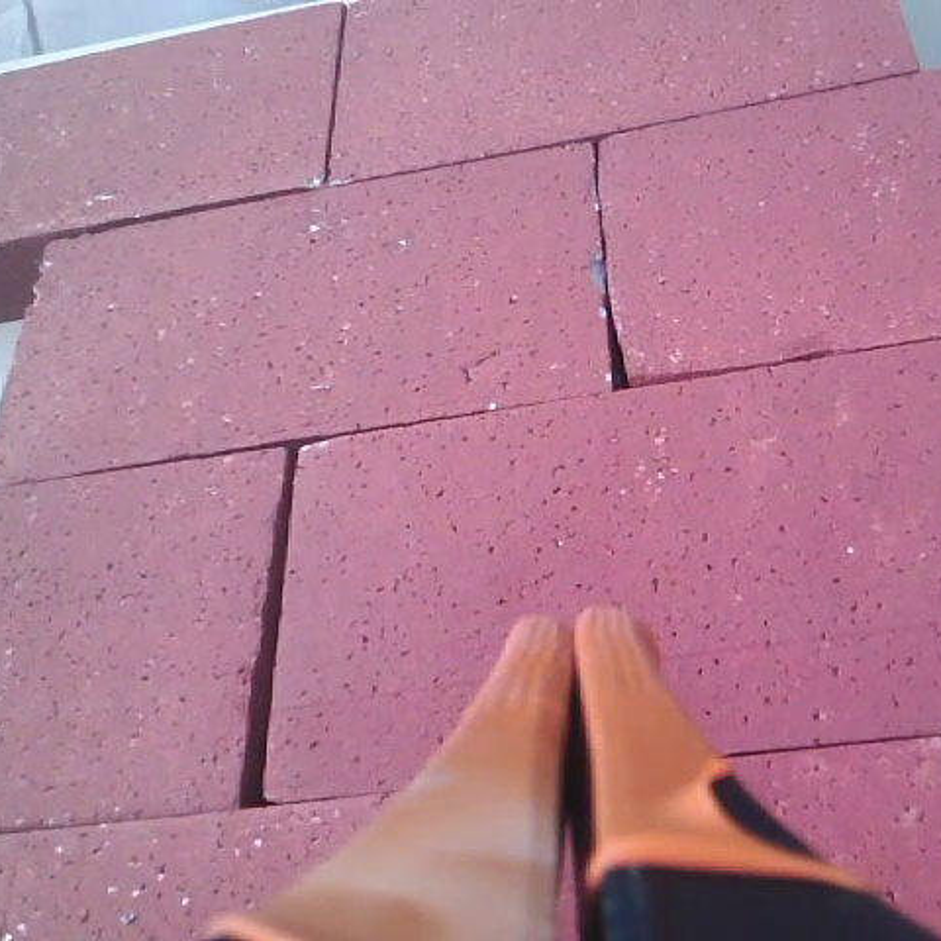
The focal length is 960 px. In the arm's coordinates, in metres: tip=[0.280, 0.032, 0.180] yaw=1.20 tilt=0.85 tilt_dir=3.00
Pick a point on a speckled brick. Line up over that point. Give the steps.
Speckled brick: pixel (845, 540)
Spot straight below the gripper: (710, 808)
Offset right in the picture ≈ 0.042 m
Offset up in the picture ≈ 0.073 m
Picture right, in the arm's axes = (cos(yaw), sin(yaw)) = (cos(1.20), sin(1.20)) = (0.362, 0.932)
Picture up, in the arm's axes = (-sin(yaw), cos(yaw)) = (-0.932, 0.362)
Move = offset right * picture right + offset up * picture up = 0.042 * (0.362, 0.932) + 0.073 * (-0.932, 0.362) = (-0.053, 0.066) m
Target = tip + move = (0.280, 0.032) + (-0.053, 0.066) = (0.227, 0.098) m
Distance to move = sqrt((-0.053)^2 + 0.066^2) = 0.085 m
Already lined up (within 0.02 m)? 0.085 >= 0.02, so no
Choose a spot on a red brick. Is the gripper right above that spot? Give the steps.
Red brick: pixel (475, 79)
Spot straight below the gripper: (710, 808)
Offset right in the picture ≈ -0.092 m
Offset up in the picture ≈ 0.302 m
Picture right, in the arm's axes = (cos(yaw), sin(yaw)) = (cos(1.20), sin(1.20)) = (0.362, 0.932)
Picture up, in the arm's axes = (-sin(yaw), cos(yaw)) = (-0.932, 0.362)
Move = offset right * picture right + offset up * picture up = -0.092 * (0.362, 0.932) + 0.302 * (-0.932, 0.362) = (-0.315, 0.024) m
Target = tip + move = (0.280, 0.032) + (-0.315, 0.024) = (-0.035, 0.056) m
Distance to move = sqrt((-0.315)^2 + 0.024^2) = 0.316 m
Lined up (within 0.02 m)? 0.316 >= 0.02, so no
